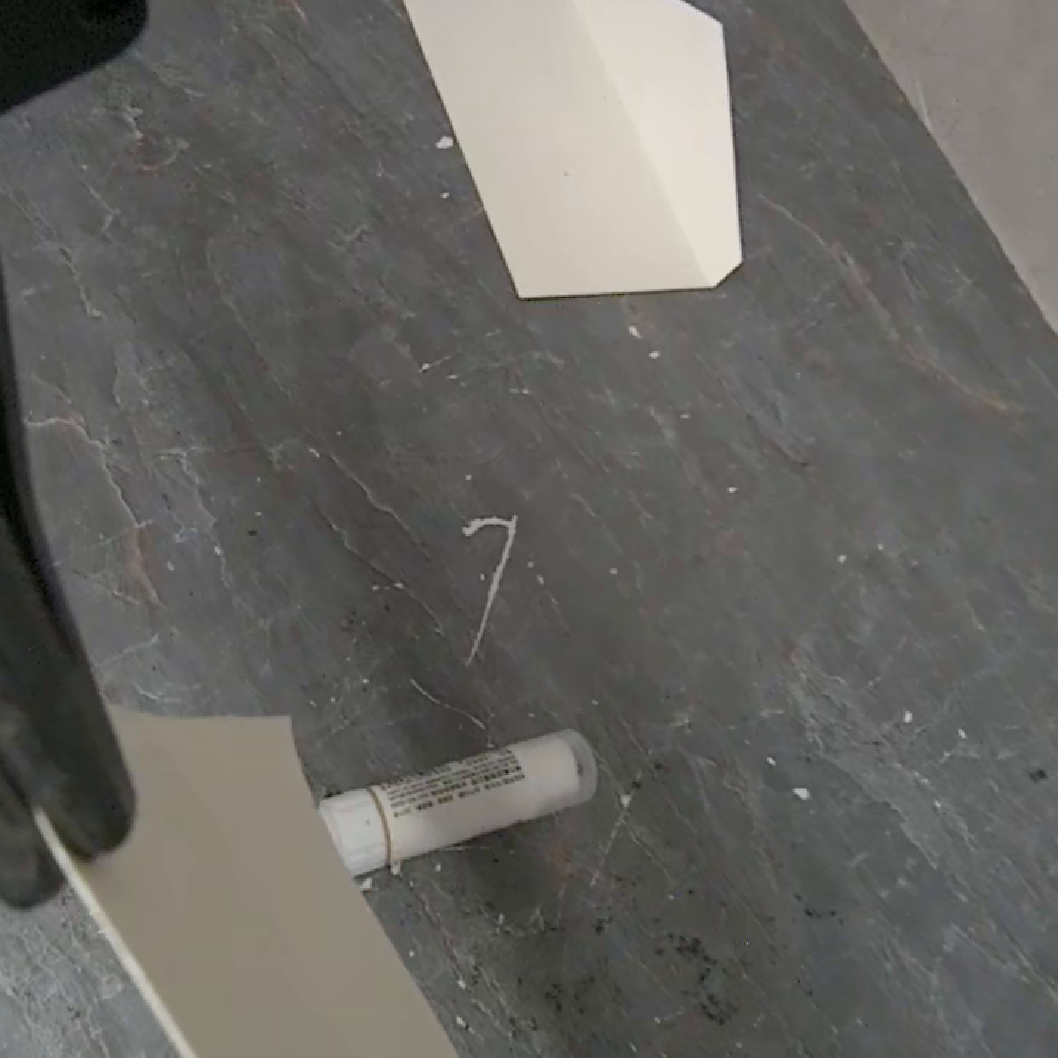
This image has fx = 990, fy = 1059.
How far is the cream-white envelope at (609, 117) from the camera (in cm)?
50.0
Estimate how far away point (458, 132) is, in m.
0.495
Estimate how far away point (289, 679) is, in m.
0.358
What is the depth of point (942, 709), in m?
0.433
